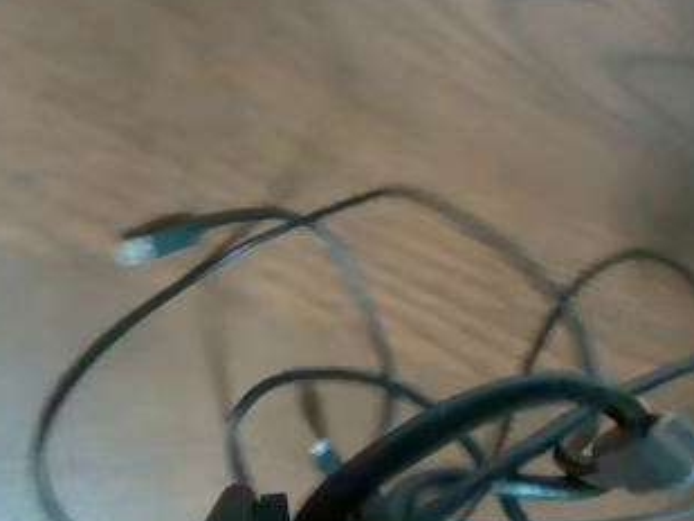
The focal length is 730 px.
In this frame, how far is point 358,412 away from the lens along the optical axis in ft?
1.432

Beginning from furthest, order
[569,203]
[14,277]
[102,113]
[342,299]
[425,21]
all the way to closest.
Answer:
1. [569,203]
2. [425,21]
3. [342,299]
4. [102,113]
5. [14,277]

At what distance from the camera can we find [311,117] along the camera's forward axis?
1.405ft

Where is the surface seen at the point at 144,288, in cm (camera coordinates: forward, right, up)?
(37.9, -10.7, -1.5)

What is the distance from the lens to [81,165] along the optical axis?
366 millimetres

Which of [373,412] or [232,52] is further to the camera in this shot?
[373,412]

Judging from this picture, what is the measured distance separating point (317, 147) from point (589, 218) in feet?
0.710

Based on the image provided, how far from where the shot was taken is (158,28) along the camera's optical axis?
1.269ft

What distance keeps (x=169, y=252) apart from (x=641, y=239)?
0.354 meters

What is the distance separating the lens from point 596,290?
530mm

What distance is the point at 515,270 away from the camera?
1.627ft

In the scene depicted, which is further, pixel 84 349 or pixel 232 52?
pixel 232 52

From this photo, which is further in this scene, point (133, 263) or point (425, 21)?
point (425, 21)

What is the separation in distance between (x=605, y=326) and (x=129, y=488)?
1.133ft

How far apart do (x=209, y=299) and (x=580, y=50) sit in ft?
1.064

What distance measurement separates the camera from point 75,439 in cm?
36.0

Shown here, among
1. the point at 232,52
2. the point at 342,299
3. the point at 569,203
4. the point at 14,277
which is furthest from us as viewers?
the point at 569,203

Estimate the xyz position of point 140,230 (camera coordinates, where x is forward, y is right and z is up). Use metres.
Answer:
(0.379, -0.109, 0.016)

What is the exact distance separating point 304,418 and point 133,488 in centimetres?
10.2

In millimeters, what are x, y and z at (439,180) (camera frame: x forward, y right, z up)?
(469, 57, 50)

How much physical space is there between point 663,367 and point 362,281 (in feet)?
0.868

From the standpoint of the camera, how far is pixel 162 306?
383 millimetres

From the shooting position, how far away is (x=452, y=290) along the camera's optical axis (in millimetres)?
471
